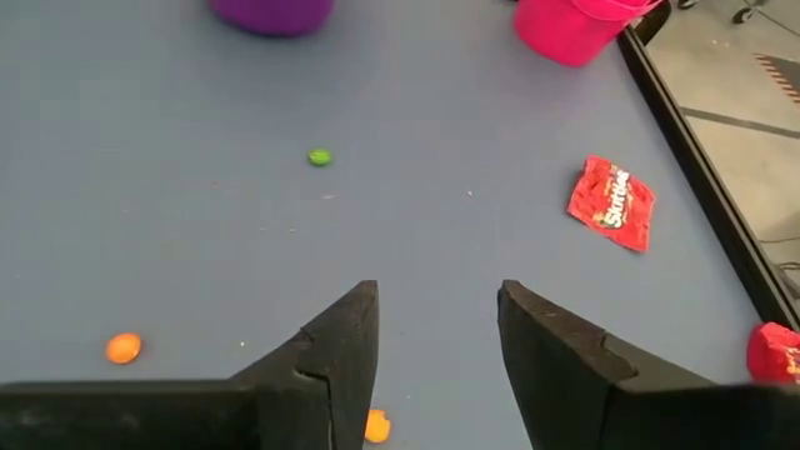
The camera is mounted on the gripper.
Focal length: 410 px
**Question:** Sorting the red candy packet at (x=613, y=200) and the orange candy at (x=123, y=348) by pixel x in ascending order, which comes first, the orange candy at (x=123, y=348) or the red candy packet at (x=613, y=200)?
**Answer:** the orange candy

**Question:** If the arm must stay on the far side of the red candy packet at (x=613, y=200) from the orange candy at (x=123, y=348), which side of the red candy packet at (x=613, y=200) should it be on, right or left?
**Answer:** right

**Question:** To get the orange candy at (x=123, y=348) sharp after focusing on the red candy packet at (x=613, y=200), would the focus have to move farther out?
**Answer:** no

**Question:** Would the orange candy at (x=123, y=348) need a longer hook than the red candy packet at (x=613, y=200) to pull it in to the camera?
**Answer:** no

